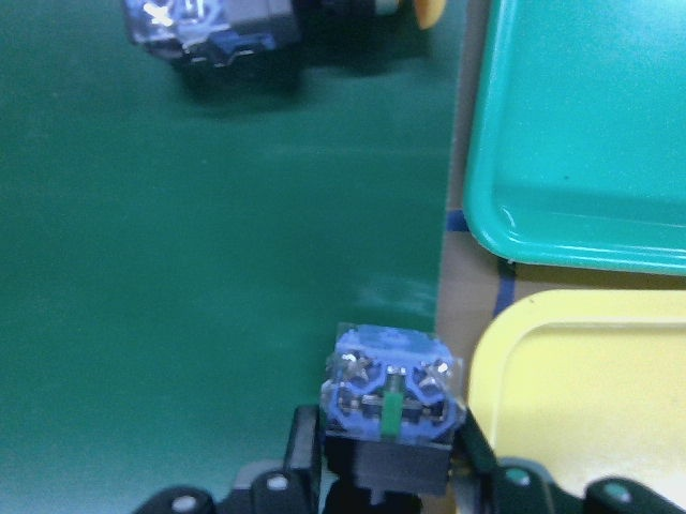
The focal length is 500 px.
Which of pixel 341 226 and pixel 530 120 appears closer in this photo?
pixel 341 226

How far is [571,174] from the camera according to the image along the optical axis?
0.231 m

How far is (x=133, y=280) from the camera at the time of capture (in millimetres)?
149

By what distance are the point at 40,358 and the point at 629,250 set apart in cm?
23.0

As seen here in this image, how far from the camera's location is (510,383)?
246 mm

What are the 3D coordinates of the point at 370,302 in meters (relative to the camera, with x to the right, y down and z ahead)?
(0.008, 0.015, 0.159)

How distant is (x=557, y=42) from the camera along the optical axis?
0.220 metres

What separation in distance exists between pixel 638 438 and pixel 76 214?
0.280m

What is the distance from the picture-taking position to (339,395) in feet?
0.447

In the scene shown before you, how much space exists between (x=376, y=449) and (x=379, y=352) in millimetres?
25

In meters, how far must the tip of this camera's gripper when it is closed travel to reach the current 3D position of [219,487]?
0.057

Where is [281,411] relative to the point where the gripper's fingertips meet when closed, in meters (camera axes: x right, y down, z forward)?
(-0.033, -0.007, 0.002)

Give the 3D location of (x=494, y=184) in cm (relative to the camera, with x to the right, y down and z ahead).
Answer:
(6.8, -3.3, 22.7)

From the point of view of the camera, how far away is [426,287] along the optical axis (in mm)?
160

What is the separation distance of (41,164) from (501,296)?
19.3 centimetres

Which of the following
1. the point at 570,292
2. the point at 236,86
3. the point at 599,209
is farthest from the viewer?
the point at 599,209

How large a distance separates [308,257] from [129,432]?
3.12 inches

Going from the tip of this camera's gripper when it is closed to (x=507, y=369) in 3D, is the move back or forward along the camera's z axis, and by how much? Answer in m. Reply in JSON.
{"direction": "forward", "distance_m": 0.084}

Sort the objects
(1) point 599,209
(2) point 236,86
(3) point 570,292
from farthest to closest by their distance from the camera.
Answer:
(1) point 599,209 → (3) point 570,292 → (2) point 236,86

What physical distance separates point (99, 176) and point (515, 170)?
0.562 feet

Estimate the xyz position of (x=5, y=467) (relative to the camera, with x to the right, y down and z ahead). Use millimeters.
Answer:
(-106, 66, 154)

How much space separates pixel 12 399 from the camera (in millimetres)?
151

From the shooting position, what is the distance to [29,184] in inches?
5.55

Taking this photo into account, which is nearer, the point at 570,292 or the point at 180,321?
the point at 180,321

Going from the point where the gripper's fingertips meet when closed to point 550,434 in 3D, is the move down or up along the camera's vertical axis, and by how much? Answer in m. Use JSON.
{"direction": "down", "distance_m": 0.033}

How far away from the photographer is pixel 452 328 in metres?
0.239

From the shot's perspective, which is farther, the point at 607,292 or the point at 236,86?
the point at 607,292
